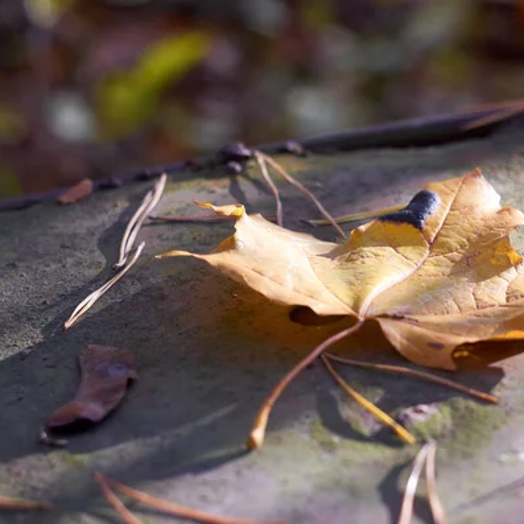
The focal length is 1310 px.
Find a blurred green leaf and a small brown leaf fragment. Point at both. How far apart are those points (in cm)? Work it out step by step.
Blurred green leaf: pixel (147, 82), depth ≈ 68.2 cm
Small brown leaf fragment: pixel (97, 386), depth ≈ 27.0 cm
Difference in the image plane ≈ 13.6 cm
Depth difference = 68.2 - 27.0 = 41.2 cm
Total distance = sqrt(difference in the image plane^2 + depth difference^2) = sqrt(13.6^2 + 41.2^2) = 43.4 cm
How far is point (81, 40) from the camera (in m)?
0.759
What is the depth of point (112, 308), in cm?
30.0
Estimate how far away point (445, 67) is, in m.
0.816
